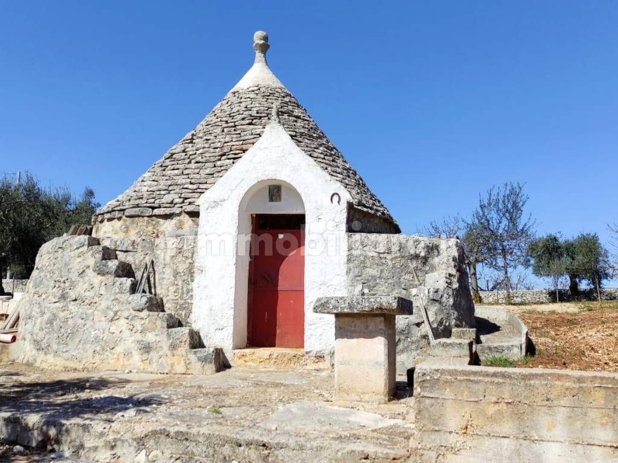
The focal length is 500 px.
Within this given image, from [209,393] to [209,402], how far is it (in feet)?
1.71

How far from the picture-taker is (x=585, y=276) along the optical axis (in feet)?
89.7

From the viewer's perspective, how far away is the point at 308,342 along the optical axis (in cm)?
802

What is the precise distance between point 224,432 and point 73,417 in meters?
1.64

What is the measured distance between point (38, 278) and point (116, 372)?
2.86m

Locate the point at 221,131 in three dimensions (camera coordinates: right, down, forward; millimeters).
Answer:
(-1809, -2084, 10461)

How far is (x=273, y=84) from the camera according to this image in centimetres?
1166

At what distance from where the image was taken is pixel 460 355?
6.02m

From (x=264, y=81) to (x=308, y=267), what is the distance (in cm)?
543

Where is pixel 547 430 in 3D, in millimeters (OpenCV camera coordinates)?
(1508, 1260, 3186)

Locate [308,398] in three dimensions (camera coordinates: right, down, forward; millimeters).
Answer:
(-3, 1795, 5426)

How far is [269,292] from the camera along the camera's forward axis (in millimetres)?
8961

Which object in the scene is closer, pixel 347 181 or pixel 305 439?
pixel 305 439

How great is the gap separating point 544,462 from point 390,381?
2.06 meters

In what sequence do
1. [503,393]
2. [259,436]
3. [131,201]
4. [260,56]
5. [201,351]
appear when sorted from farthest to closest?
1. [260,56]
2. [131,201]
3. [201,351]
4. [259,436]
5. [503,393]

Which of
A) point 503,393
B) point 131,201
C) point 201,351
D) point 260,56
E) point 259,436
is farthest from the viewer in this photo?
point 260,56

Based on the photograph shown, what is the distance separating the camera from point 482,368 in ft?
11.3

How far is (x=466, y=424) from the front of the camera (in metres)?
3.37

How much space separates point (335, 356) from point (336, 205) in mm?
3631

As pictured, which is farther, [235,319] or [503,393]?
[235,319]

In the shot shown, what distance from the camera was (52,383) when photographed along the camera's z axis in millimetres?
6781

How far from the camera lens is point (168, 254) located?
347 inches
